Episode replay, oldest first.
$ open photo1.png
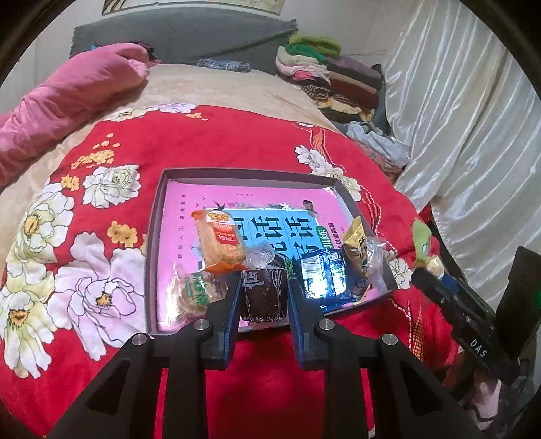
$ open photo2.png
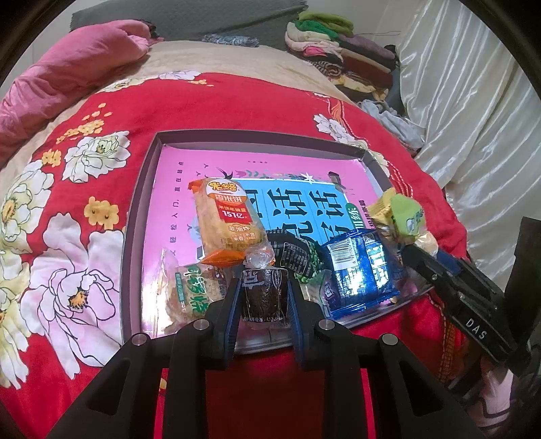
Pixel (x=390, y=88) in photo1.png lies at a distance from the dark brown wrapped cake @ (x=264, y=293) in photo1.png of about 199.0 cm.
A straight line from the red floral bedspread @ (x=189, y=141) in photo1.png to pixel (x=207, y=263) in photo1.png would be 30.4 cm long.
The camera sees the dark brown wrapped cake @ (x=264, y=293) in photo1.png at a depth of 10.7 cm.
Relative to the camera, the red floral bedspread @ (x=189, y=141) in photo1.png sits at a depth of 38.1 cm.
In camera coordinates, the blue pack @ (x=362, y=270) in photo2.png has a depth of 14.9 cm.
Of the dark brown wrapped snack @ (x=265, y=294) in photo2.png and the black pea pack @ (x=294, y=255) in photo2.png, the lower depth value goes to the dark brown wrapped snack.
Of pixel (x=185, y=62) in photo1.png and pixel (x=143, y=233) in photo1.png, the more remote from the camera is pixel (x=185, y=62) in photo1.png.
